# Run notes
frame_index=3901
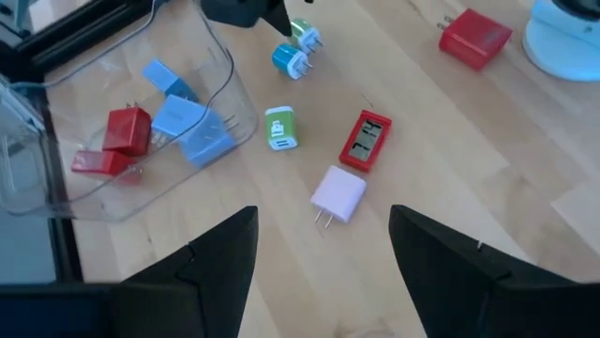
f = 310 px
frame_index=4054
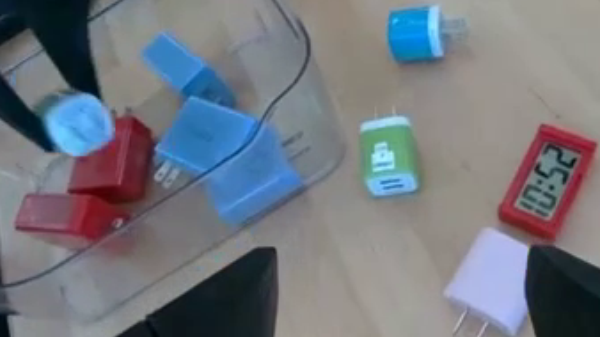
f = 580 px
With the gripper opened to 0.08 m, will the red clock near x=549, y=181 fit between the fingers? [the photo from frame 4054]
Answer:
Yep
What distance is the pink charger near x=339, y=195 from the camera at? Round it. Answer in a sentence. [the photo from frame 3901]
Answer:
The distance between the lens and the pink charger near x=339, y=195 is 0.30 m.
